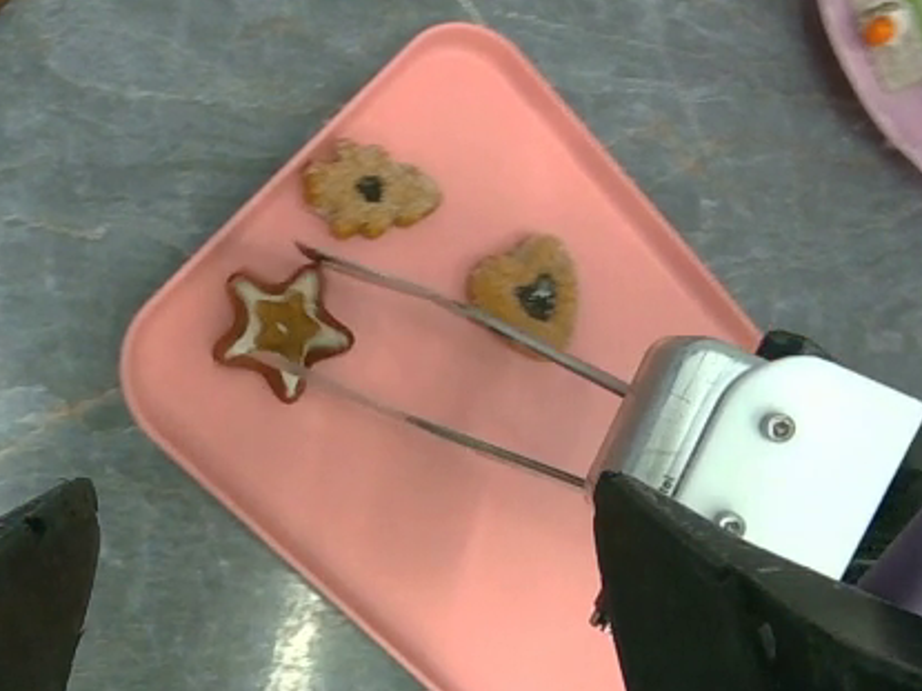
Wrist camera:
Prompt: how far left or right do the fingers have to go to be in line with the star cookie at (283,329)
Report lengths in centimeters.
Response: 2.4 to the left

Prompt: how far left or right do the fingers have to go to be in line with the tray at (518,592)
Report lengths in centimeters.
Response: 7.1 to the right

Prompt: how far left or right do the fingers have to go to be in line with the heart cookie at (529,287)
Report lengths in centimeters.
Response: 7.5 to the right

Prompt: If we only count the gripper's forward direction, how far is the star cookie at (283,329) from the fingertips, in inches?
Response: 5.8

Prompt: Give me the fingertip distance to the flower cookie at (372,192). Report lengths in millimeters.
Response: 218

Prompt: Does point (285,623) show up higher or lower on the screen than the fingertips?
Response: lower

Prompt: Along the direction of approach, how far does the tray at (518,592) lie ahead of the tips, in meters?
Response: 0.090

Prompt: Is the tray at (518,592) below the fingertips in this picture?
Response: yes

